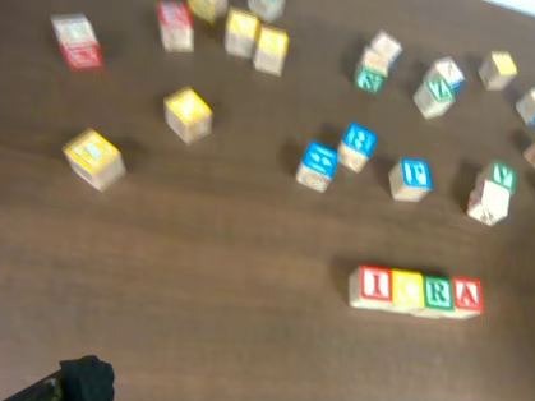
<question>The cube @ (93, 157), relative to the gripper: left side or right side?</question>
<answer>Left.</answer>
<question>The cube @ (93, 157) — how far ahead of the fingertips along the approach axis?</question>
<answer>Approximately 261 mm.</answer>
